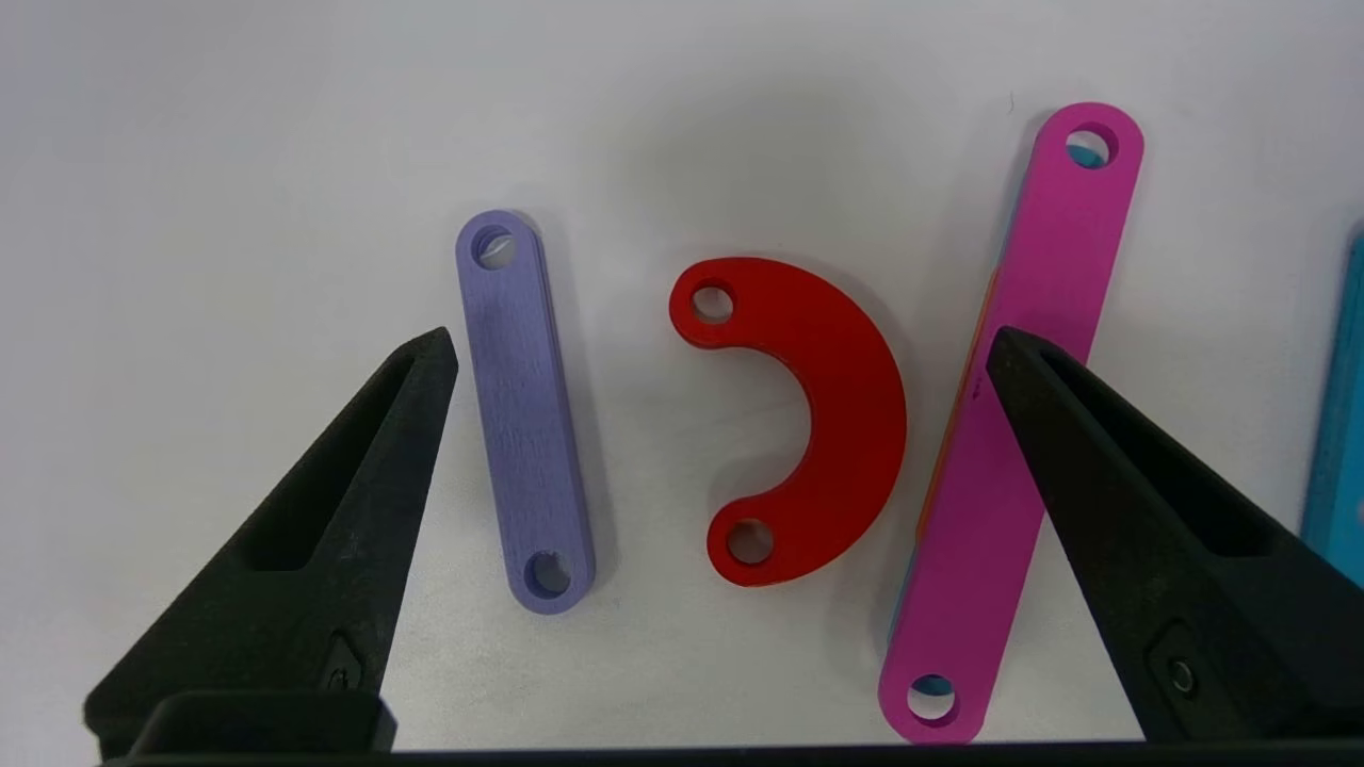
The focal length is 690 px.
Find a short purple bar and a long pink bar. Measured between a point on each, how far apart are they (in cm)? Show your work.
Short purple bar: pixel (524, 411), depth ≈ 14.9 cm
Long pink bar: pixel (980, 490), depth ≈ 13.6 cm
Offset across the image ≈ 9.4 cm
Depth offset = 14.9 − 13.6 = 1.3 cm
Straight-line distance = √(offset across the image² + depth offset²) = √(9.4² + 1.3²) = 9.5 cm
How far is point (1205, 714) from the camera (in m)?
0.072
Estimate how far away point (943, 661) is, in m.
0.133
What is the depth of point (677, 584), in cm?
14.8
